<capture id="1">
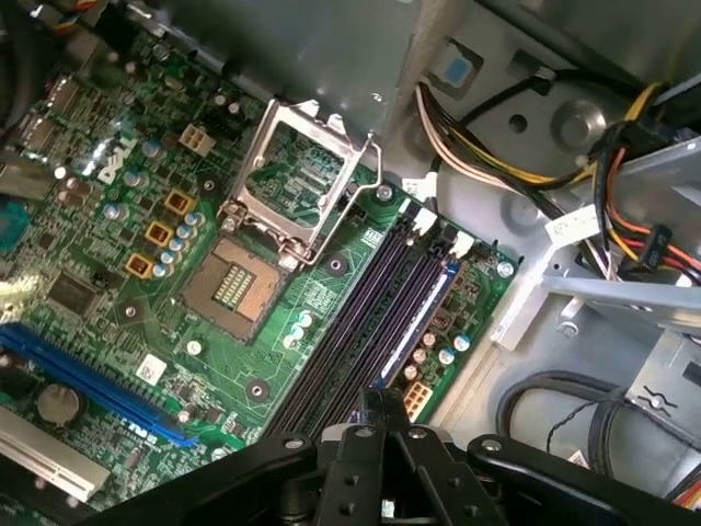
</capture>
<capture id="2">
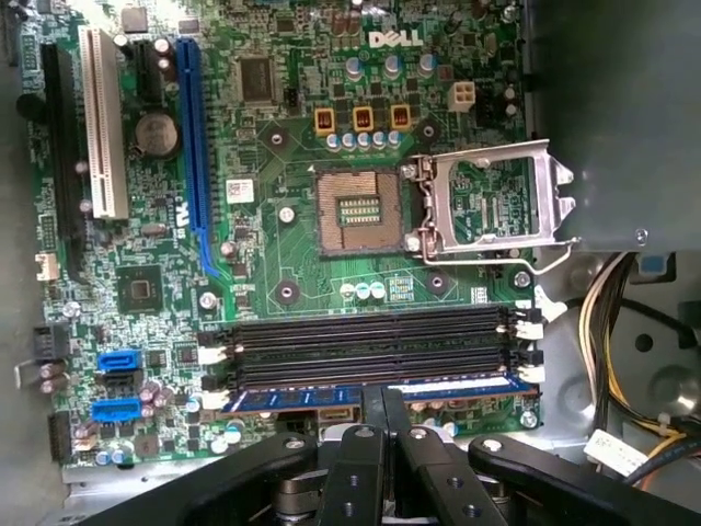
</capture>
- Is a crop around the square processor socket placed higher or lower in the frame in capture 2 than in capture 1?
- higher
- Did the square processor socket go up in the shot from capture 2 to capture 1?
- no
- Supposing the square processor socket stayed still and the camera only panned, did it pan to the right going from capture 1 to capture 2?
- no
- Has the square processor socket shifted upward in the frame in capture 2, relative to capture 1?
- yes
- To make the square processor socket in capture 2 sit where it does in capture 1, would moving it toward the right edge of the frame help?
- no
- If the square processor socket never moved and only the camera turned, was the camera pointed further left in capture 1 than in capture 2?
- no
